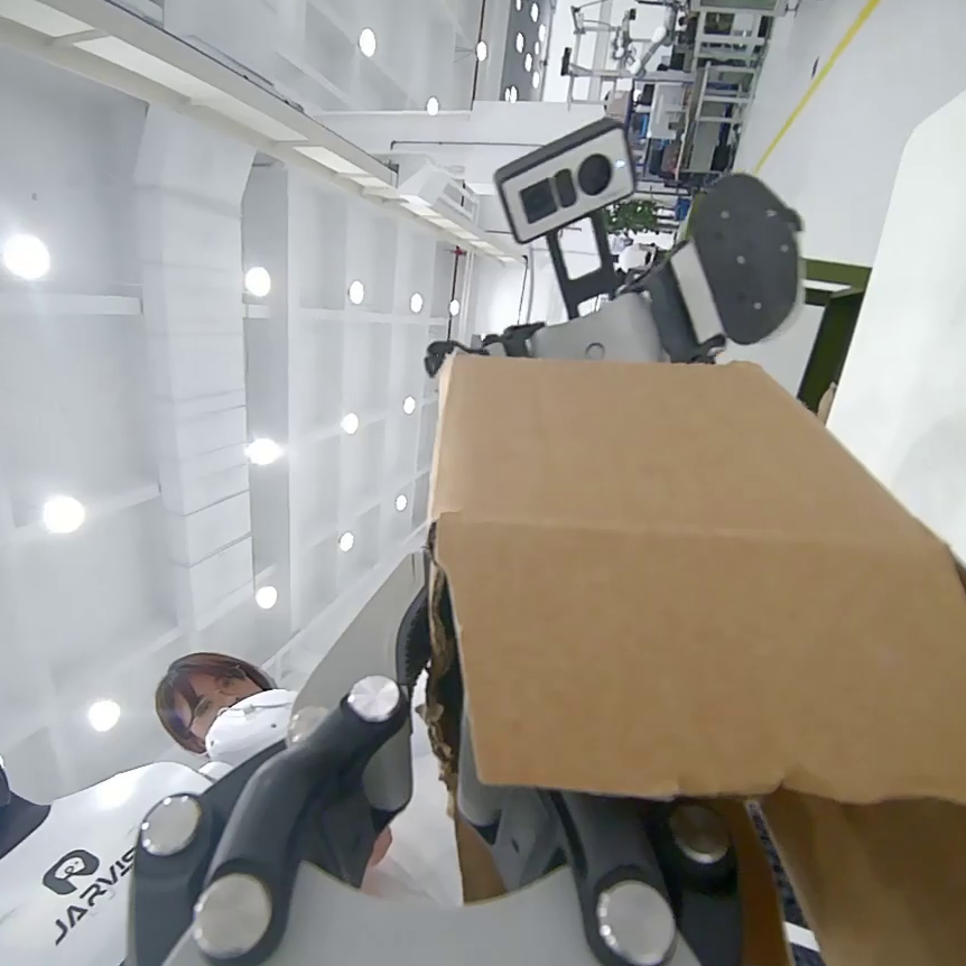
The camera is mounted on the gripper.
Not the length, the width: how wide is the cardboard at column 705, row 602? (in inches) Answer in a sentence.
The span of the cardboard at column 705, row 602 from edge to edge is 3.0 in.
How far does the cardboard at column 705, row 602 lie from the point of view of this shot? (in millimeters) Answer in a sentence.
Looking through the camera, the cardboard at column 705, row 602 is about 75 mm away.
